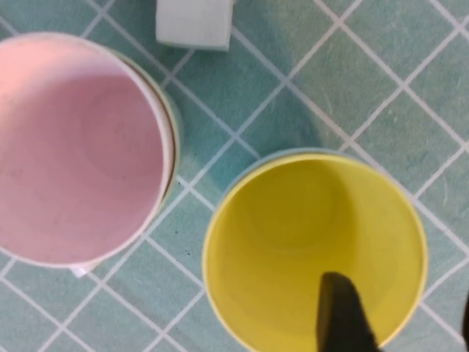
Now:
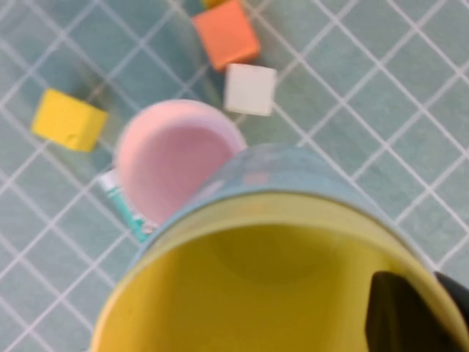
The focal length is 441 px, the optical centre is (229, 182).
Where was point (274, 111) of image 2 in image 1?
[236, 42]
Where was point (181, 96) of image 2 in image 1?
[98, 29]
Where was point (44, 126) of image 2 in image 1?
out of view
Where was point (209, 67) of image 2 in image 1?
out of view
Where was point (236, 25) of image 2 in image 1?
out of view
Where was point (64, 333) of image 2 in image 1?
out of view
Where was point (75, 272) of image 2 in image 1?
out of view
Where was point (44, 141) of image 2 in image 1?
out of view
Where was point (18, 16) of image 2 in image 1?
out of view
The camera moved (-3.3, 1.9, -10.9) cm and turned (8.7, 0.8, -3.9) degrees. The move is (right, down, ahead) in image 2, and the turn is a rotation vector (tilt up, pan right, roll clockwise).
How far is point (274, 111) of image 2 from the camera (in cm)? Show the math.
Same point in image 1: (236, 42)
Lens distortion: small
With the camera's turn undone = (236, 42) rotated by (-8.7, -0.8, 3.9) degrees = (237, 113)
Disparity in x = 237 - 274 = -37 px
Pixels from centre = 237 - 229 = 8 px
Depth = (focal length × move right - pixels from centre × move ahead) / disparity = (441 × (-3.3) - 8 × (-10.9)) / (-37) = (-1455.3 - (-87.2)) / (-37) = -1368.1 / (-37) = 37.0 cm
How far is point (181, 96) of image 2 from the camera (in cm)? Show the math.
Same point in image 1: (98, 29)
Lens distortion: small
With the camera's turn undone = (98, 29) rotated by (-8.7, -0.8, 3.9) degrees = (105, 92)
Disparity in x = 105 - 181 = -76 px
Pixels from centre = 105 - 229 = -124 px
Depth = (focal length × move right - pixels from centre × move ahead) / disparity = (441 × (-3.3) - (-124) × (-10.9)) / (-76) = (-1455.3 - 1351.6) / (-76) = -2806.9 / (-76) = 36.9 cm
